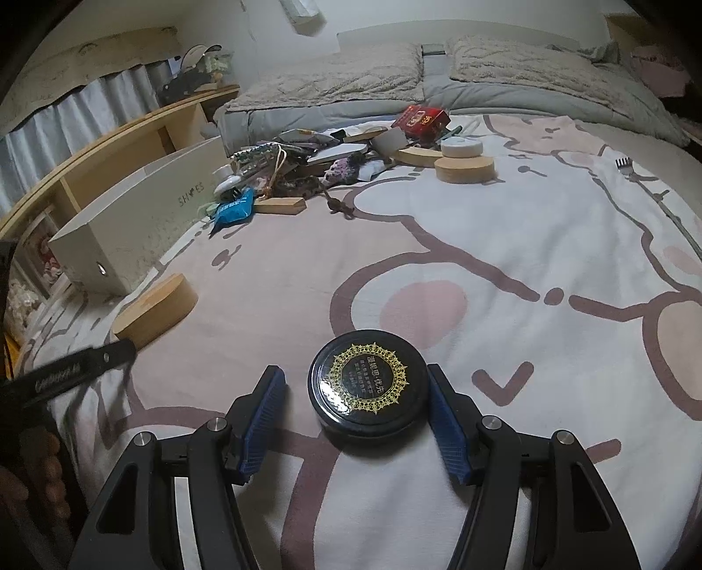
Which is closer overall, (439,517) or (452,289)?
(439,517)

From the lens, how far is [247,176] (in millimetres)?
320

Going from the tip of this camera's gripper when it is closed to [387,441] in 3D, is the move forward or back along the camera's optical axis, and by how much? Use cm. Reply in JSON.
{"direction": "back", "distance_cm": 3.6}

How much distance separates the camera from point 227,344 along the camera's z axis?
0.481 ft

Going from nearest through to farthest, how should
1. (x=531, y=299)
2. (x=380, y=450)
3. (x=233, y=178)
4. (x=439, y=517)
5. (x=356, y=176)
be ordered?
(x=439, y=517), (x=380, y=450), (x=531, y=299), (x=356, y=176), (x=233, y=178)

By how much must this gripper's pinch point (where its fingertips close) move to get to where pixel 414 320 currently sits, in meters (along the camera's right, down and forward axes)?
(0.029, -0.027, 0.003)

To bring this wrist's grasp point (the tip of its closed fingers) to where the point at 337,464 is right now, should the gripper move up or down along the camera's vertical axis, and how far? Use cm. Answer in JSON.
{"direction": "down", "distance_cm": 2.6}

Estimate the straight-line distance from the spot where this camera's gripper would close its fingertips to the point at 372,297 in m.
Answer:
0.04

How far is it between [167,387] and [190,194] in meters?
0.34

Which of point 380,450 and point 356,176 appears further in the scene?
point 356,176

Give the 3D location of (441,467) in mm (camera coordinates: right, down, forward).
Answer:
(31, 60, 80)

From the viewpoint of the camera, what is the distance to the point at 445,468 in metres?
0.08

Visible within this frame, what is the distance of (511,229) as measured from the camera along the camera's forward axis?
16.4 centimetres

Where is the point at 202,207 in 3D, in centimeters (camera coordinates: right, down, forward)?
(-25.0, -15.6, 37.7)

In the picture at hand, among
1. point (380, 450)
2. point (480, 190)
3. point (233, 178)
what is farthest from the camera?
point (233, 178)

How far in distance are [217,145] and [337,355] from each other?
1.545ft

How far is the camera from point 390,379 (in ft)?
0.32

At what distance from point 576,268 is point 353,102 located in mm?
822

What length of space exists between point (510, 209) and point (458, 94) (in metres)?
0.72

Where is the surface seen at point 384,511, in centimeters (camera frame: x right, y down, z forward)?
(1.1, 7.3, 7.3)

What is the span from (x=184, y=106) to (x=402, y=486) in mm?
1268

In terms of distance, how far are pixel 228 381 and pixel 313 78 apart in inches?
39.22

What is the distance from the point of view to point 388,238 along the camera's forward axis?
18.6 centimetres

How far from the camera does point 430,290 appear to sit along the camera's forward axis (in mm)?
143

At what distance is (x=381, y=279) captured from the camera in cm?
15.8

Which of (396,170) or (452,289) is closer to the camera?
(452,289)

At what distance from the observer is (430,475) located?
79 mm
